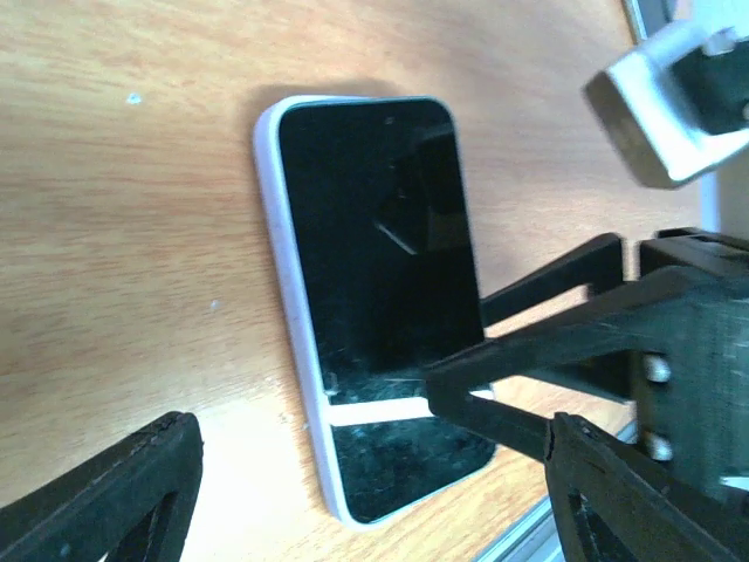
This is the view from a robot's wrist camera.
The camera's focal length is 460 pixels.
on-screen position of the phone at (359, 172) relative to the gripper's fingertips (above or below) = Above.
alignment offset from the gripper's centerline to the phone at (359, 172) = 0.006 metres to the left; 0.035 metres up.
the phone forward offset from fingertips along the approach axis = 0.090 metres.
